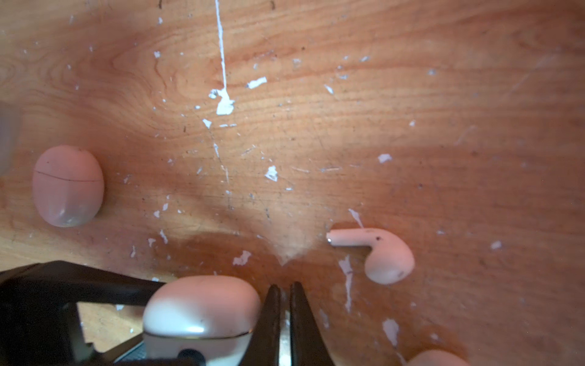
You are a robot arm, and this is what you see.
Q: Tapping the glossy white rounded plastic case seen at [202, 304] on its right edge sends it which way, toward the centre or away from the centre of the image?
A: Away from the centre.
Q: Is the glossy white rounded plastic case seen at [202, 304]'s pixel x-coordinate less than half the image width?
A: Yes.
